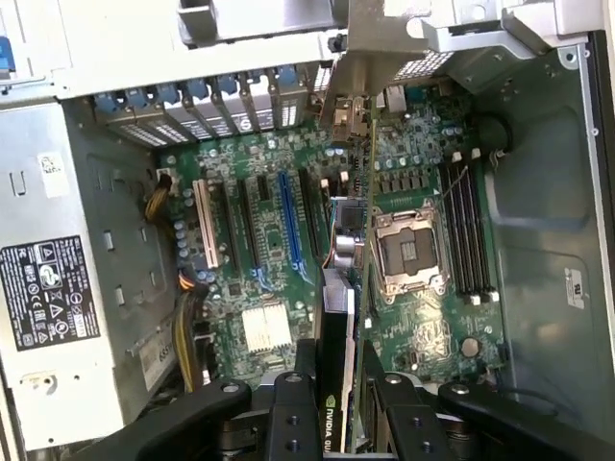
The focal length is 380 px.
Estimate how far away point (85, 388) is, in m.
0.238
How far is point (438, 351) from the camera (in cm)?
40.1
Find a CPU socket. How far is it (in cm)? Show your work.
Pixel: (408, 245)
Edges: (402, 213), (415, 290)
Apparent span = sqrt((415 - 402)^2 + (290 - 213)^2) = 78 px
Real span ≈ 8.1 cm
Distance from the camera = focal length * real span / apparent span = 380 * 8.1 / 78 = 39.5 cm
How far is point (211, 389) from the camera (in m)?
0.105
